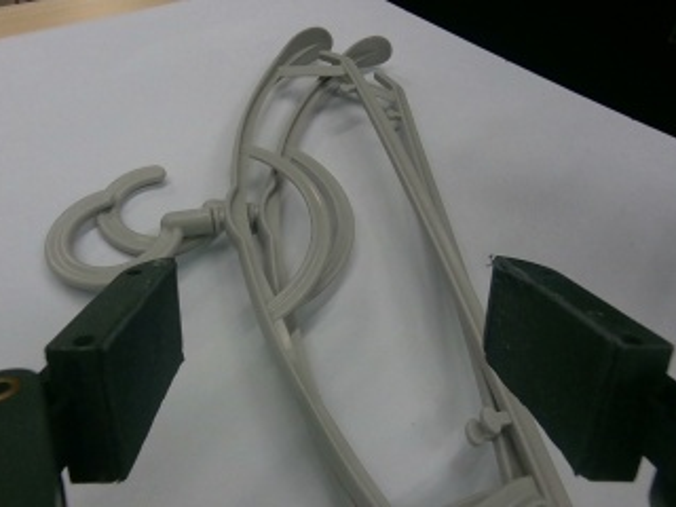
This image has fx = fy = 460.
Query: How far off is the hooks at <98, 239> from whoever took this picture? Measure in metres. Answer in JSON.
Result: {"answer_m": 0.219}
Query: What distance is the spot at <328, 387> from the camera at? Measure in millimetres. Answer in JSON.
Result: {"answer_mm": 199}
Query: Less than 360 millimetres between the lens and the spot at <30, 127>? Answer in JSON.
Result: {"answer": true}
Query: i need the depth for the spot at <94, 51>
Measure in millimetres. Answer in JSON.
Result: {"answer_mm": 328}
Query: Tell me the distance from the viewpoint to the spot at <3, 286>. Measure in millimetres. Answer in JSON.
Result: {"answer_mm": 190}
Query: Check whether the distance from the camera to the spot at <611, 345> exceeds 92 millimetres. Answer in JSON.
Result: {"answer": false}
